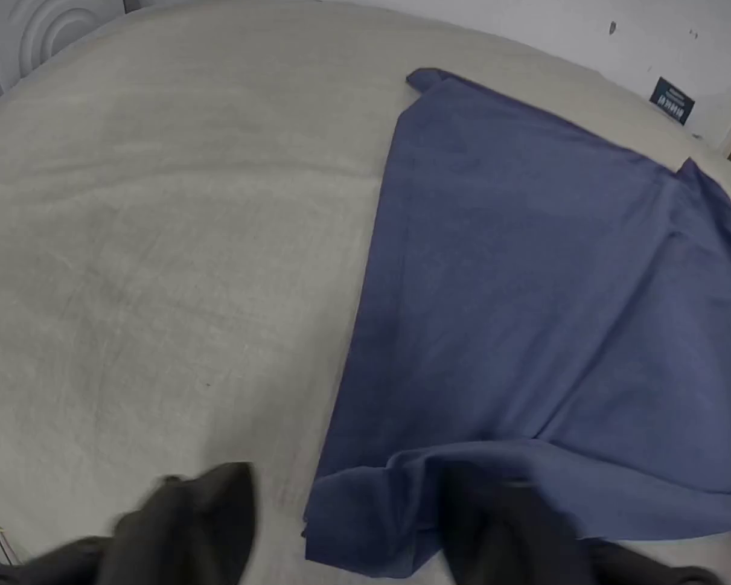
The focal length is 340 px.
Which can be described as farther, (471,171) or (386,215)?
(471,171)

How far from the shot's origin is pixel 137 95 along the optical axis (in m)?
0.29

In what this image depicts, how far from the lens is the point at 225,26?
475mm

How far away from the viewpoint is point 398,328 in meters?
0.16

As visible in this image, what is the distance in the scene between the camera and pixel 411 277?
0.18 meters

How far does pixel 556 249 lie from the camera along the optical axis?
0.21 metres

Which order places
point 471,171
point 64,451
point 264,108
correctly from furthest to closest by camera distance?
point 264,108, point 471,171, point 64,451

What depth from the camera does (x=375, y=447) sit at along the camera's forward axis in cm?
12.8

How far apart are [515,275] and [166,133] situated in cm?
29.5

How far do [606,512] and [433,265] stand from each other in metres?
0.17

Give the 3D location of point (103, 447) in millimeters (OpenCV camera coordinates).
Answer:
(-115, 67, 111)

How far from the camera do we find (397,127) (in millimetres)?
270

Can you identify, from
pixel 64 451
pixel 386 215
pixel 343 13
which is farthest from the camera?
pixel 343 13

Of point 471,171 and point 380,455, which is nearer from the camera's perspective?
point 380,455

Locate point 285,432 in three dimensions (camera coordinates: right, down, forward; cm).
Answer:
(-3.3, 5.7, 13.0)

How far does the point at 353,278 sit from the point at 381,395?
2.52 inches

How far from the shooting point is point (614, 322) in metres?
0.18

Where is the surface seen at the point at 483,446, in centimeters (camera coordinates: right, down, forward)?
(5.4, 6.8, 13.7)

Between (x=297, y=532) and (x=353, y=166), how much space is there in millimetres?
220

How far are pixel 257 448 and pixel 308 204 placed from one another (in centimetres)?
14.3

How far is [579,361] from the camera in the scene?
169 millimetres

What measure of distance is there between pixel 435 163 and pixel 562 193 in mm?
117

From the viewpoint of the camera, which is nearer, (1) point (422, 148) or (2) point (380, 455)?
(2) point (380, 455)
